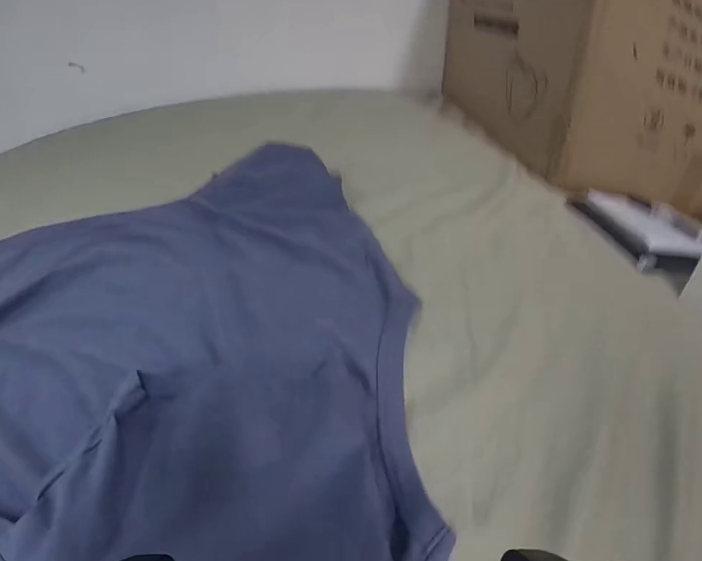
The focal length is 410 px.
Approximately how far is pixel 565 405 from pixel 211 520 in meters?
0.24

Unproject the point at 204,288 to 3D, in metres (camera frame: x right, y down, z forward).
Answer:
(-0.122, 0.003, 0.334)

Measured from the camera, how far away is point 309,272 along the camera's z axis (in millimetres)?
347

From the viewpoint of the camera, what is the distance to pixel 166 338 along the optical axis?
285 millimetres

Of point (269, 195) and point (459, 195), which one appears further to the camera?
point (459, 195)

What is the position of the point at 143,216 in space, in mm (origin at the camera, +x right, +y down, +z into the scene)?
(-232, -82, 435)

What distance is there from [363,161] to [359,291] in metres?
0.29

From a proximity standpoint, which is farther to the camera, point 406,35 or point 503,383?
point 406,35

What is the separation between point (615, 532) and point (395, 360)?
18.2cm

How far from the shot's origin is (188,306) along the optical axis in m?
0.32

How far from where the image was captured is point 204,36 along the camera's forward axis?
897mm

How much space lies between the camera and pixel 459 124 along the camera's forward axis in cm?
78.5

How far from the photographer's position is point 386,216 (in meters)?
0.44

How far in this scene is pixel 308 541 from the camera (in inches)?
6.70

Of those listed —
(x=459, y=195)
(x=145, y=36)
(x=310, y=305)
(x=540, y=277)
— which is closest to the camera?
(x=310, y=305)

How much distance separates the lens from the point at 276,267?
1.161 ft

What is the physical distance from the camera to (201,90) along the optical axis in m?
0.97

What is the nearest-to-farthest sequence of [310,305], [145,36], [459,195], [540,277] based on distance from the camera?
[310,305] < [540,277] < [459,195] < [145,36]

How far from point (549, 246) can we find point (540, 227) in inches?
1.57

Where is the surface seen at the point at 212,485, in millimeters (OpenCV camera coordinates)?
(-74, 106, 190)

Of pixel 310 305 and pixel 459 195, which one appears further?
pixel 459 195

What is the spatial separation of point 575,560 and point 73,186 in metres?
0.74

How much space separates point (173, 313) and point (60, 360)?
99 mm
